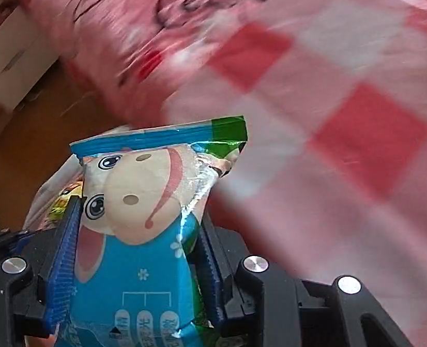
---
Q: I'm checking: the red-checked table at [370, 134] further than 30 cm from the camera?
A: No.
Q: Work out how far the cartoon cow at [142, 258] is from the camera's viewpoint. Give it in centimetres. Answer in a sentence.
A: The cartoon cow at [142, 258] lies at roughly 9.0 cm from the camera.
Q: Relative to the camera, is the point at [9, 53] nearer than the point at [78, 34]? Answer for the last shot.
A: No.
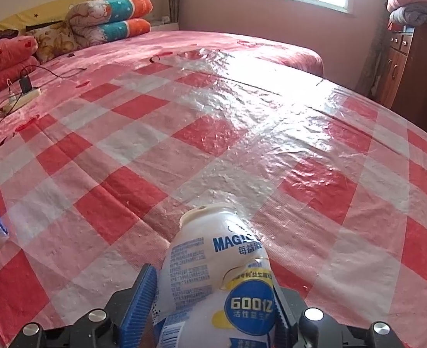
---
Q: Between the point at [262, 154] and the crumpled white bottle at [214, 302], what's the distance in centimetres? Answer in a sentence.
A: In the real scene, the point at [262, 154] and the crumpled white bottle at [214, 302] are separated by 15.1 cm, point to point.
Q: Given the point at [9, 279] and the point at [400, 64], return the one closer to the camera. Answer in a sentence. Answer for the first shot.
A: For the point at [9, 279] versus the point at [400, 64], closer to the camera is the point at [9, 279].
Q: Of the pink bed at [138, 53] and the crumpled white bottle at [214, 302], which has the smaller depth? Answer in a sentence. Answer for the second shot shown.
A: Looking at the pink bed at [138, 53] and the crumpled white bottle at [214, 302], what sits nearer the lens is the crumpled white bottle.
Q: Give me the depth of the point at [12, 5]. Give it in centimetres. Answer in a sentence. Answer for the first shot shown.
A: Relative to the camera, the point at [12, 5] sits at a depth of 131.3 cm.
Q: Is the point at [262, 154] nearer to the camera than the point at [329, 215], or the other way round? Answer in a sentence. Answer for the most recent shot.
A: Looking at the point at [329, 215] and the point at [262, 154], the camera sits closer to the point at [329, 215].
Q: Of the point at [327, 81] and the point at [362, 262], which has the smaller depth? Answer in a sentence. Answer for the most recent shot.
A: From the camera's viewpoint, the closer of the point at [327, 81] and the point at [362, 262] is the point at [362, 262].
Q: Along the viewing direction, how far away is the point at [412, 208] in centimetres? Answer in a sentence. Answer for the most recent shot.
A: The scene depth at the point at [412, 208] is 16.6 cm.
